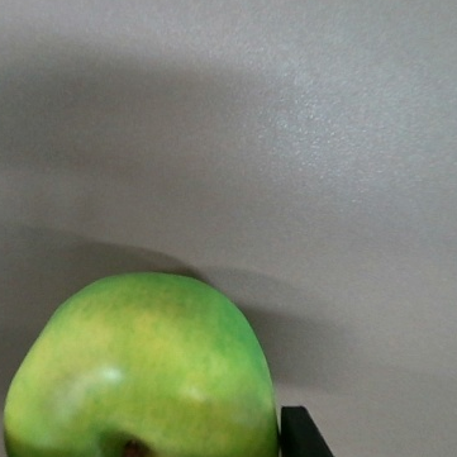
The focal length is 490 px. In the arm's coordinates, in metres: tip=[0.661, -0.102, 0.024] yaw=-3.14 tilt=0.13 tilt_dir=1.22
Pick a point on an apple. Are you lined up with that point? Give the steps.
Apple: at (142, 423)
Going straight down, the gripper lands at: (136, 416)
Gap right in the picture ≈ 0.006 m
Gap up in the picture ≈ 0.025 m
Picture right, in the arm's axes = (cos(yaw), sin(yaw)) = (cos(-3.14), sin(-3.14)) = (-1.000, -0.002)
Picture up, in the arm's axes = (-sin(yaw), cos(yaw)) = (0.002, -1.000)
Move = gap right * picture right + gap up * picture up = 0.006 * (-1.000, -0.002) + 0.025 * (0.002, -1.000) = (-0.006, -0.025) m
New position = tip + move = (0.661, -0.102) + (-0.006, -0.025) = (0.655, -0.127) m
Distance to move = sqrt((-0.006)^2 + (-0.025)^2) = 0.026 m
Lined up (within 0.02 m)? 0.026 >= 0.02, so no
